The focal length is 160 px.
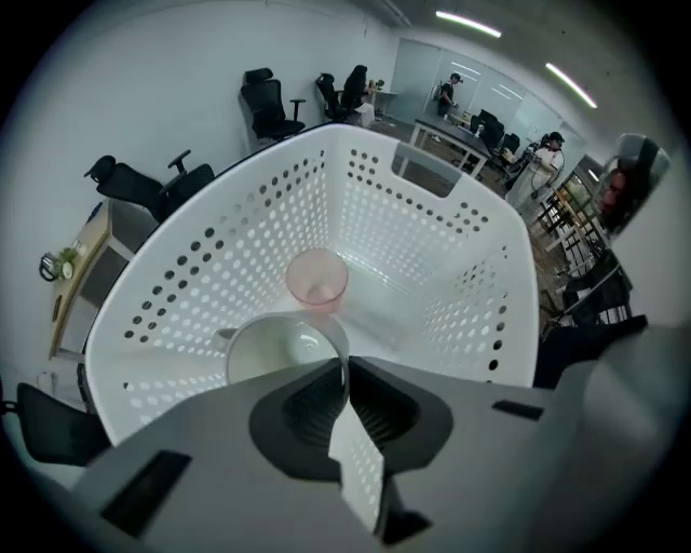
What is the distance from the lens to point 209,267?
5.33 inches

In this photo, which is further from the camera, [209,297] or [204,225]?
[209,297]

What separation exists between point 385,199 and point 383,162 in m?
0.05

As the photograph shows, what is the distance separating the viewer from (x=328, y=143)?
178mm

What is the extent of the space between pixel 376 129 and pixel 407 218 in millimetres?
3906

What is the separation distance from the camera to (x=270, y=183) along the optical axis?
15.0 cm

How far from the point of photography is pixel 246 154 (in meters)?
1.74

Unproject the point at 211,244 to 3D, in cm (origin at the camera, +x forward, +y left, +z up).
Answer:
(12.5, 12.4, 3.1)

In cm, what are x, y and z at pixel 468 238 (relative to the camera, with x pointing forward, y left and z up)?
(17.8, -15.9, 5.1)

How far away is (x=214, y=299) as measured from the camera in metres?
0.16

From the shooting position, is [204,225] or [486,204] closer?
[204,225]

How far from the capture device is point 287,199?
0.605ft

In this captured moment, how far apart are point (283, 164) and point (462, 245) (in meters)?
0.24

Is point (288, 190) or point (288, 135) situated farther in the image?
point (288, 135)

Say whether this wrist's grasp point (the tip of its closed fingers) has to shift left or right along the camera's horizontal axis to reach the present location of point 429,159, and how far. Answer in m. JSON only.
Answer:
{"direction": "right", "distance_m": 0.085}

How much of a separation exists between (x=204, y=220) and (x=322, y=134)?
0.17m

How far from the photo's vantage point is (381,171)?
18.4 centimetres

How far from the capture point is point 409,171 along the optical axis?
1.98 meters

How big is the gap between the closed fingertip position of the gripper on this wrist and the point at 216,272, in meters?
0.16

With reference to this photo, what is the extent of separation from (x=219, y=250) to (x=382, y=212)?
8.44 inches

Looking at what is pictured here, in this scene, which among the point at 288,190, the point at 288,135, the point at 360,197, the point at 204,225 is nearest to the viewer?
the point at 204,225

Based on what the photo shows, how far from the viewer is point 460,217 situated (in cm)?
16.8

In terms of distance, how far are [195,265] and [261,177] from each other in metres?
0.10

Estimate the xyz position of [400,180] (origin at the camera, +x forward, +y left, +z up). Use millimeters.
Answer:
(182, -70, 122)

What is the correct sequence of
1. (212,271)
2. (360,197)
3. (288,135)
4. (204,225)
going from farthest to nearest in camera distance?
(288,135) > (360,197) > (212,271) > (204,225)

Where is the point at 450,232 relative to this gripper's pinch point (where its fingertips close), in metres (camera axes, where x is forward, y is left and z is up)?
(0.079, -0.131, 0.112)
